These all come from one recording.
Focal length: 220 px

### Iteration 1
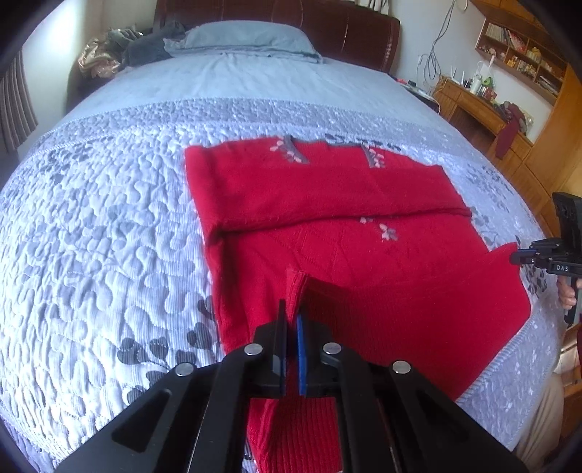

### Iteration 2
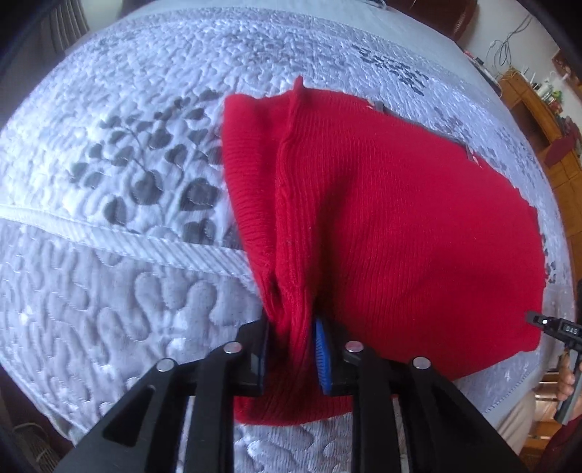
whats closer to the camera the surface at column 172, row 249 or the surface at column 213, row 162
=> the surface at column 172, row 249
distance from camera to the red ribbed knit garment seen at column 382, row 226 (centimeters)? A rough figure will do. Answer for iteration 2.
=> approx. 14 cm
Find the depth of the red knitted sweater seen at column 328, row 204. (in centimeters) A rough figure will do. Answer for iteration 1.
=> approx. 25 cm
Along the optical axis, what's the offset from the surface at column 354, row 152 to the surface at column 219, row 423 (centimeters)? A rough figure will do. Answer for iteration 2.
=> approx. -11 cm
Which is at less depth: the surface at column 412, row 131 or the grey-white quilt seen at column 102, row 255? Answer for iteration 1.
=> the grey-white quilt seen at column 102, row 255
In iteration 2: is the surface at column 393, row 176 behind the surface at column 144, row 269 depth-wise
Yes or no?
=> yes
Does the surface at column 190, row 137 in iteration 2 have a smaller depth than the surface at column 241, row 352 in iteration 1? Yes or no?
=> no
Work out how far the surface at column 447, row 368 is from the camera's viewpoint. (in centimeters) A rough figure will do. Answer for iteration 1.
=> approx. 14 cm
